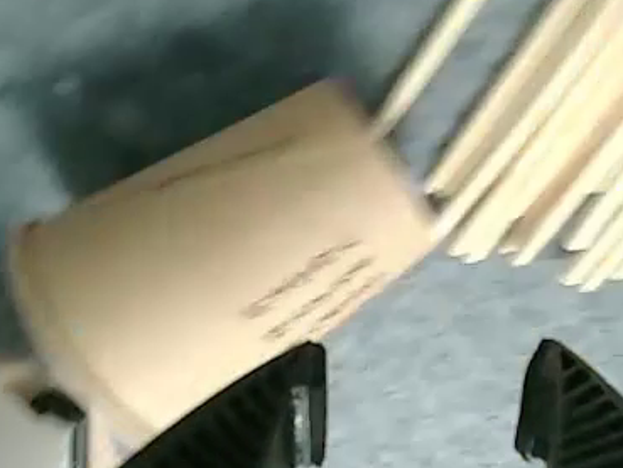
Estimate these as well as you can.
The distance from the camera to the spot at pixel (7, 38) comes out to 0.21 m.
Looking through the camera, the spot at pixel (102, 208) is about 0.18 m away.
The distance from the camera to the spot at pixel (487, 396) is 0.25 m.
The straight-line distance between the spot at pixel (7, 38) and the spot at pixel (404, 70) is 0.11 m.
